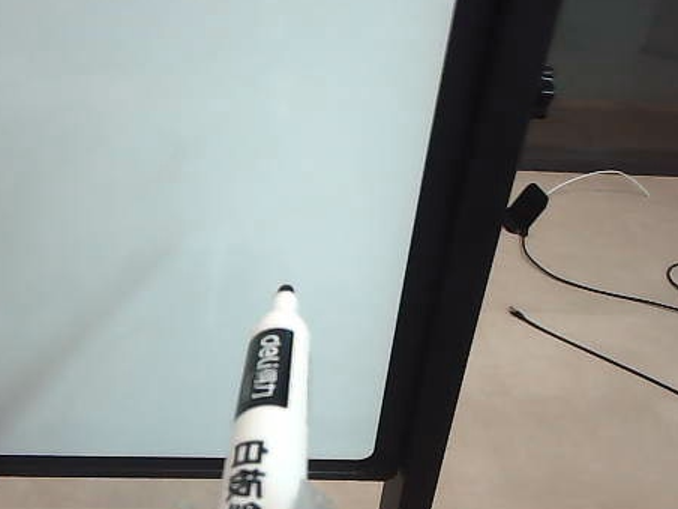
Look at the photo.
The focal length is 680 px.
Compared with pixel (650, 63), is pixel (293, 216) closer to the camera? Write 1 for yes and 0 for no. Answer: 1
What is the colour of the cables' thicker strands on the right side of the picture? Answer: The thicker strands are black.
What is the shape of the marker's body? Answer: The marker's body is cylindrical.
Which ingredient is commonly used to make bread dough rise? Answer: Yeast
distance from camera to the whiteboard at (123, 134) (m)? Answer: 0.28
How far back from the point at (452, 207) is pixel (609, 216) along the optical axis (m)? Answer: 1.93
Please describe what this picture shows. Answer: A marker is held in front of a pale, black-framed board, with dark cables lying on a beige surface to the right.
